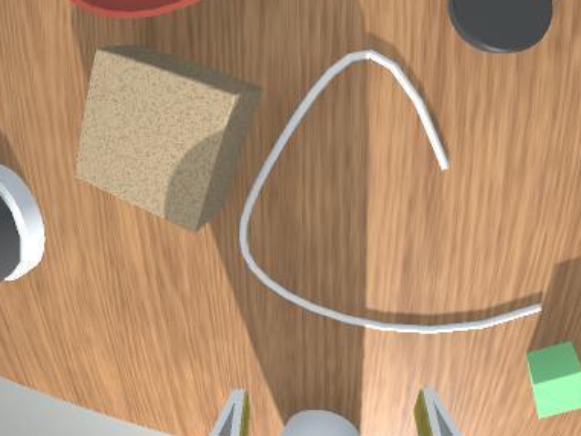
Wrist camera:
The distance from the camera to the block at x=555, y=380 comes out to 198 millimetres.
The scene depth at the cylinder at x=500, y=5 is 151 millimetres.
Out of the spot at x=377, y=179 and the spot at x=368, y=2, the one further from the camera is the spot at x=377, y=179.
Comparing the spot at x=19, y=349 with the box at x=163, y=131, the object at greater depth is the spot at x=19, y=349.
